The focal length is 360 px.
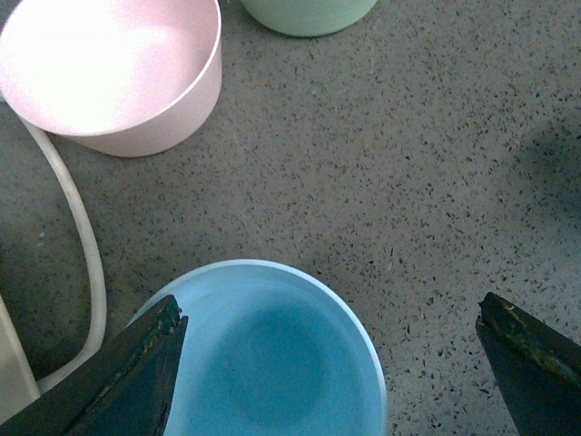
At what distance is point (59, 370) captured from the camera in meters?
0.17

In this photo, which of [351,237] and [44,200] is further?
[44,200]

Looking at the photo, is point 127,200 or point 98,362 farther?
point 127,200

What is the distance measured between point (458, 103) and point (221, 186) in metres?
0.15

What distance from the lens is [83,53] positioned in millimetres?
228

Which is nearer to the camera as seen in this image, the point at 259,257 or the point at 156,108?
the point at 259,257

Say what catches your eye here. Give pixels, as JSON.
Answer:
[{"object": "cord", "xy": [83, 227]}]

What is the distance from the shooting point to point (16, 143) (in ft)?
0.75

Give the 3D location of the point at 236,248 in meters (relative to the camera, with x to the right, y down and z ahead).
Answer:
(-0.029, 0.014, 0.195)

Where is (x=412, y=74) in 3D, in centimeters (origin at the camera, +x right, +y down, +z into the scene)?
(7.5, -9.1, 22.1)

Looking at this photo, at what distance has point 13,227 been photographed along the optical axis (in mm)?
210

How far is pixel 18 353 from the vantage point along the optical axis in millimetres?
162

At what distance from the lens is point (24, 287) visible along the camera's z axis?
198 mm

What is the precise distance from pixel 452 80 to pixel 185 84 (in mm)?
165

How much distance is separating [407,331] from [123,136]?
0.17 m

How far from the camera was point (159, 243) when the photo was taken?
0.653 ft

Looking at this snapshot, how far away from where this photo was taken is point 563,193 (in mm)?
191

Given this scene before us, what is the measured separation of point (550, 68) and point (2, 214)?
33.9cm
